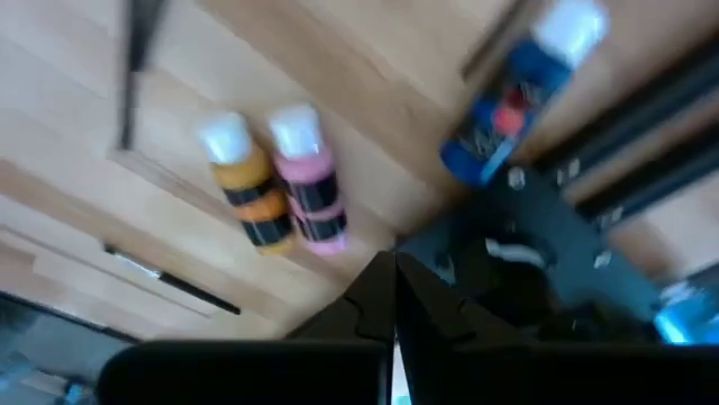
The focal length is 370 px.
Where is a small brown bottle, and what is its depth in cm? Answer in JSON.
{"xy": [238, 158], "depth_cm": 21.2}
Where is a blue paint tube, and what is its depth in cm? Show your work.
Location: (543, 61)
Opposite edges: (499, 68), (546, 105)
Span in the image = √((546 − 499)² + (105 − 68)²) = 60 px
True span ≈ 3.0 cm
Distance = focal length × true span ÷ span in the image = 370 × 3.0 ÷ 60 = 18.5 cm
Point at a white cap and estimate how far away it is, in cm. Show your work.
Location: (296, 119)
Opposite edges: (274, 137), (318, 126)
Span in the image = √((318 − 274)² + (137 − 126)²) = 45 px
True span ≈ 2.6 cm
Distance = focal length × true span ÷ span in the image = 370 × 2.6 ÷ 45 = 21.4 cm
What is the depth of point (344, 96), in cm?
21.4
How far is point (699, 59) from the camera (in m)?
0.19
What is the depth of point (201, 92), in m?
0.22
